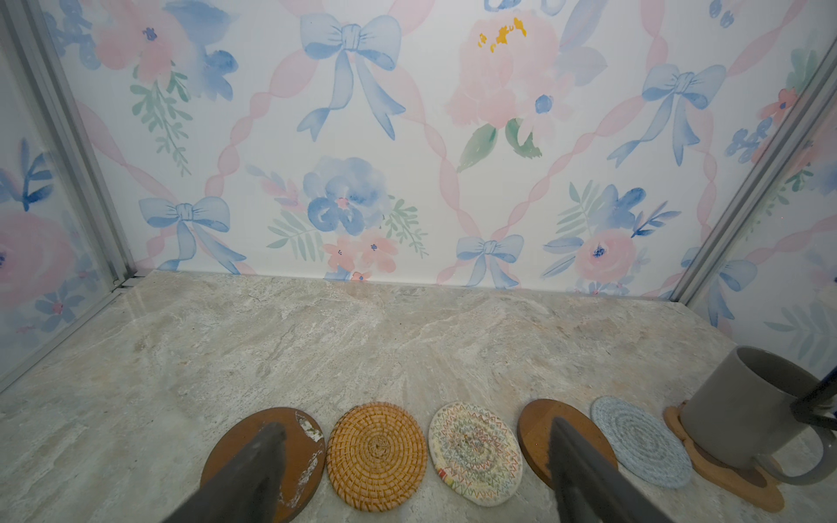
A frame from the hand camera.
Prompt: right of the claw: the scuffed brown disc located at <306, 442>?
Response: Nope

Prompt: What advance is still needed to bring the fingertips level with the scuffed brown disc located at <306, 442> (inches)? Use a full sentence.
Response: The approach-axis offset between the TCP and the scuffed brown disc located at <306, 442> is 5.4 inches.

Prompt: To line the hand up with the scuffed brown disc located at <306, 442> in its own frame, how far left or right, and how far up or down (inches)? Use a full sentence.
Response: Aligning the claw with the scuffed brown disc located at <306, 442> in the tool frame takes 4.2 inches left and 7.8 inches down.

